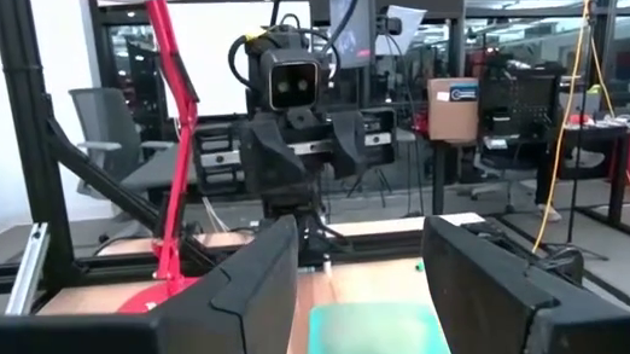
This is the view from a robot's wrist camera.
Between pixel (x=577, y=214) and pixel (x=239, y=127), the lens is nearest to pixel (x=239, y=127).
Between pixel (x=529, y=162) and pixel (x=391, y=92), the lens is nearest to pixel (x=529, y=162).
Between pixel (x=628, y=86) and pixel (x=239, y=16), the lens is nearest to pixel (x=239, y=16).
